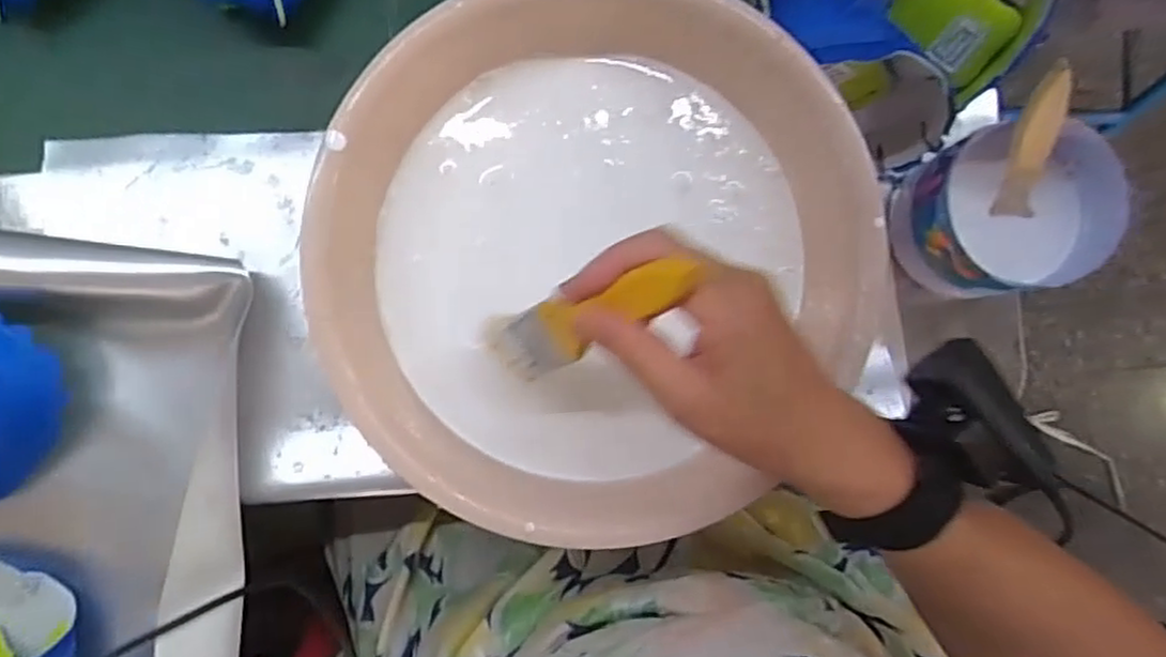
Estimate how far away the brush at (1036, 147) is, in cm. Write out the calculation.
Opposite edges: (1063, 58), (1008, 216)
Real span across the line of sight ≈ 9.8 cm
Span in pixels = sqrt((1063 - 1008)^2 + (216 - 58)^2) = 167 px
Focal length ≈ 760 px
Depth = focal length * real span / span in pixels = 760 * 9.8 / 167 = 44.6 cm
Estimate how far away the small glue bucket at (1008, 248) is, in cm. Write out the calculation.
Opposite edges: (887, 207), (1131, 207)
Real span across the line of sight ≈ 15.3 cm
Span in pixels = 1131 - 887 = 244 px
Depth = focal length * real span / span in pixels = 760 * 15.3 / 244 = 47.7 cm
